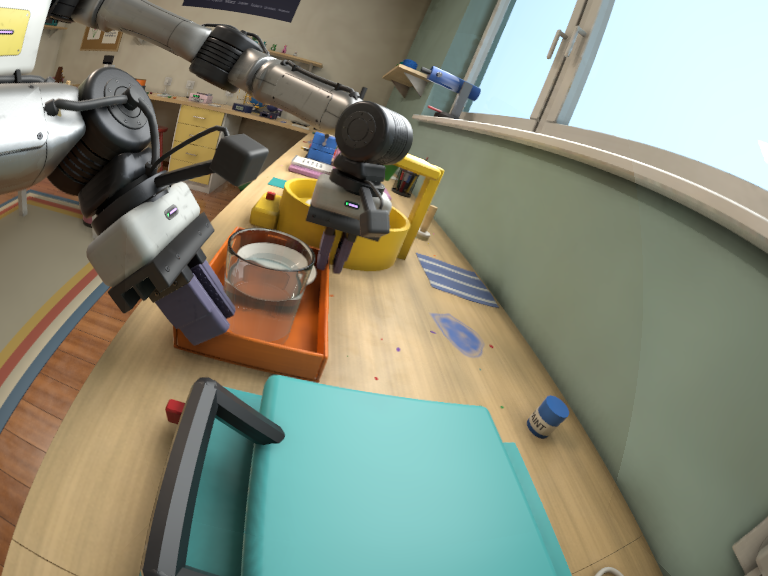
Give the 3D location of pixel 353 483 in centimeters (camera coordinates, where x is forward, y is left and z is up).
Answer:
(13.4, 1.4, -9.0)

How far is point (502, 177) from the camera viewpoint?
73.2 cm

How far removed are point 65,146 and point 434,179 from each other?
0.497 m

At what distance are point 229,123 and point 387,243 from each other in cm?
265.5

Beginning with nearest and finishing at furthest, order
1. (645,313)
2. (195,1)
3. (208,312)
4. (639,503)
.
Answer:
(208,312)
(639,503)
(645,313)
(195,1)

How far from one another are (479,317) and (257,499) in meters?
0.488

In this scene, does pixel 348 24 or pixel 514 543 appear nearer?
pixel 514 543

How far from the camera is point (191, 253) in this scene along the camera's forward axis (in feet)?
0.684

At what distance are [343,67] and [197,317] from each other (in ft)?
10.377

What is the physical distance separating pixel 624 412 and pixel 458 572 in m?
0.345

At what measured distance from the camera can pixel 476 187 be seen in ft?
2.779

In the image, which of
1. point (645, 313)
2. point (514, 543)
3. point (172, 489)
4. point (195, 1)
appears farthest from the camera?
point (195, 1)

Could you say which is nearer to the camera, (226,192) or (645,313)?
(645,313)

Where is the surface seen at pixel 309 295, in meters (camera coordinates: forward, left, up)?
(0.406, 0.093, -0.009)

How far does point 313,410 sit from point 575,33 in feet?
3.541

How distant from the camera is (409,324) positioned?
444 millimetres

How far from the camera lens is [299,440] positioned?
0.144m

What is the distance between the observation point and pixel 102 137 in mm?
132

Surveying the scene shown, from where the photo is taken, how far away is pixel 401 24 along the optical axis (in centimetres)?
241.9

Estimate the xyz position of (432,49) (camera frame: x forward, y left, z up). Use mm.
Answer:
(1727, -313, 1537)

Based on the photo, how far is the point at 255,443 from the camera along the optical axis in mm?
136

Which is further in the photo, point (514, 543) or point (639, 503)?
point (639, 503)

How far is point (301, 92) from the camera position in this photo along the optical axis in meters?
0.370
